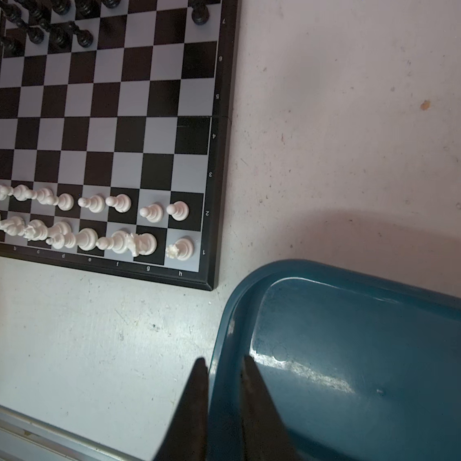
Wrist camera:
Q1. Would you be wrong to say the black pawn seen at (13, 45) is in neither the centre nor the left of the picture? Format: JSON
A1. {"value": "yes"}

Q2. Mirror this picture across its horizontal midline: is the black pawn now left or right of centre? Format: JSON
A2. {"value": "left"}

